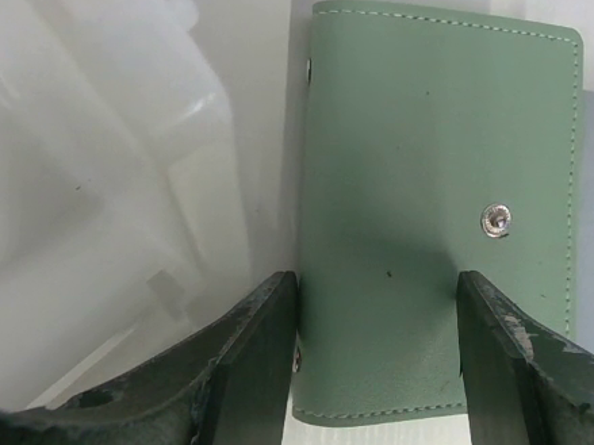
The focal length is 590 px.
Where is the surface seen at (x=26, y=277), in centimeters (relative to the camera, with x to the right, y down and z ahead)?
(-5.4, 1.1, 12.6)

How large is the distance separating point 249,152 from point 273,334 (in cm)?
4.7

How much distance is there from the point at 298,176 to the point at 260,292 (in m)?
0.035

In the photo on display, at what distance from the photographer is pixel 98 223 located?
0.429 feet

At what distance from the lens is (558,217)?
149 millimetres

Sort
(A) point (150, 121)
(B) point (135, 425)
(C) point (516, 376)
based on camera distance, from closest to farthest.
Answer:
1. (B) point (135, 425)
2. (C) point (516, 376)
3. (A) point (150, 121)

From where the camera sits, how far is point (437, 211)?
0.144m

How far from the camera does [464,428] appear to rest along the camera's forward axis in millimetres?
192

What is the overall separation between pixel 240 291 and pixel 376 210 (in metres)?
0.039

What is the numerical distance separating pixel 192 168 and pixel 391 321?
60 mm

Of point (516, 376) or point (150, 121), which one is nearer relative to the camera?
point (516, 376)

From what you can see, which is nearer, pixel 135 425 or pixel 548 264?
pixel 135 425

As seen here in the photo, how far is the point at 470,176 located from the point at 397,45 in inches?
1.47

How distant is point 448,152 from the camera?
142 millimetres

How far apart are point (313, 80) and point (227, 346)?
0.072 m

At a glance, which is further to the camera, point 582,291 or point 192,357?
point 582,291

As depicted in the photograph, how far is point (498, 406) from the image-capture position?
0.093 metres

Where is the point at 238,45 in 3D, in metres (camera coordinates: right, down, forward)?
(-0.013, -0.041, 0.139)

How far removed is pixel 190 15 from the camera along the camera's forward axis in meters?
0.133

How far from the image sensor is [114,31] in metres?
0.127

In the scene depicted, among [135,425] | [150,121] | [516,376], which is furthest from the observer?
[150,121]

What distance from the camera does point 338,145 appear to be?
0.138m

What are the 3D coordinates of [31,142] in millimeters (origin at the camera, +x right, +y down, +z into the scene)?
(-52, -16, 123)
